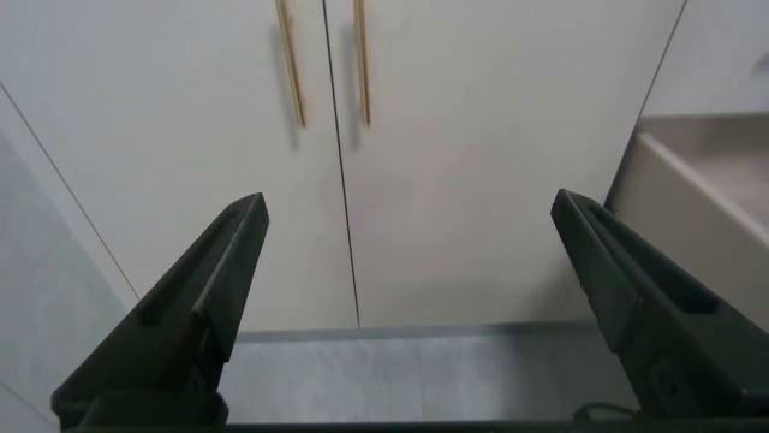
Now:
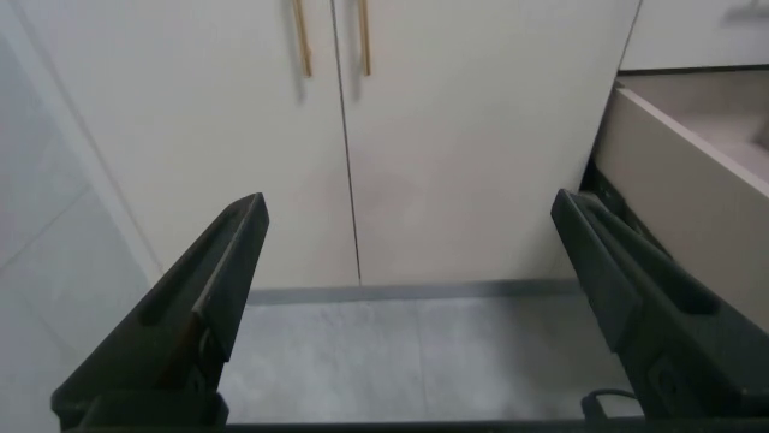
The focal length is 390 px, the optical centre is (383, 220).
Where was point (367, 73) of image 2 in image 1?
[366, 122]
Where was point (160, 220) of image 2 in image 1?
[145, 266]
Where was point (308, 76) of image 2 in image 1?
[302, 125]
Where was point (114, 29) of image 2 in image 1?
[88, 76]
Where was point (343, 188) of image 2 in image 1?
[340, 234]
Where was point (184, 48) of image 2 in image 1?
[165, 95]
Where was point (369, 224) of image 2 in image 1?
[368, 268]
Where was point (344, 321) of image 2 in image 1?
[341, 361]
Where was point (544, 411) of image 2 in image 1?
out of view
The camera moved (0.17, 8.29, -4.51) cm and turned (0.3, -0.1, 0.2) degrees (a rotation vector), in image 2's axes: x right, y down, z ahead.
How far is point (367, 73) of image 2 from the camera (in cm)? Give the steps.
Match in image 1: (366, 122)
Lens distortion: small
Without the rotation = (366, 122) rotated by (-0.3, 0.1, -0.2) degrees = (366, 124)
Parallax in y = 124 − 73 = 51 px
Pixels from centre = 124 − 220 = -96 px
Depth = (focal length × move down − pixels from centre × move ahead) ÷ parallax = (390 × 8.29 − (-96) × (-4.51)) ÷ 51 = (3233.1 − 432.96) ÷ 51 = 2800.14 ÷ 51 = 54.9 cm
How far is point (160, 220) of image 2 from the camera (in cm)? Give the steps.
Match in image 1: (145, 266)
Lens distortion: small
Without the rotation = (145, 266) rotated by (-0.3, 0.1, -0.2) degrees = (146, 269)
Parallax in y = 269 − 220 = 49 px
Pixels from centre = 269 − 220 = 49 px
Depth = (focal length × move down − pixels from centre × move ahead) ÷ parallax = (390 × 8.29 − 49 × (-4.51)) ÷ 49 = (3233.1 − (-220.99)) ÷ 49 = 3454.09 ÷ 49 = 70.5 cm
